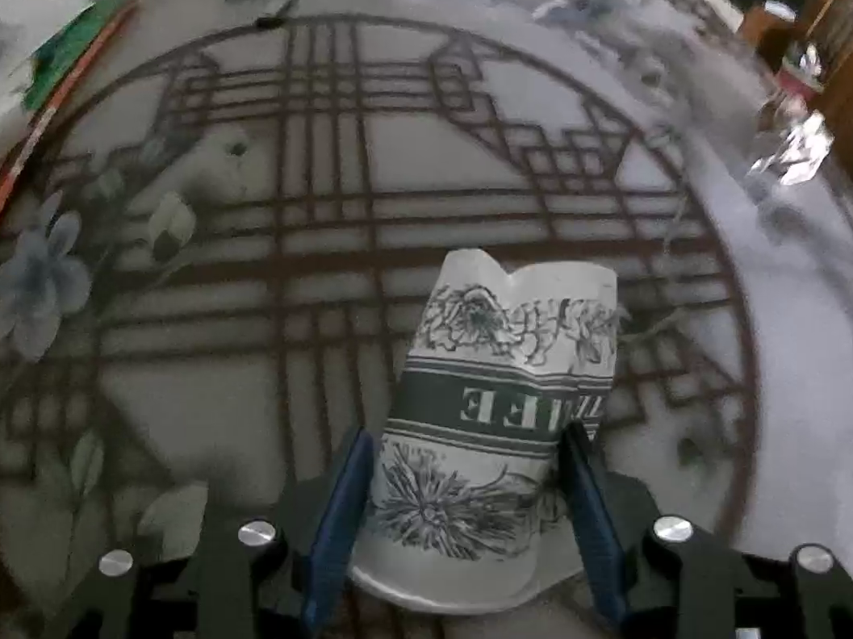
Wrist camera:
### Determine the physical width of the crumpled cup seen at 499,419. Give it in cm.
3.8 cm.

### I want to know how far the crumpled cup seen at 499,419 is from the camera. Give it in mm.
100 mm.

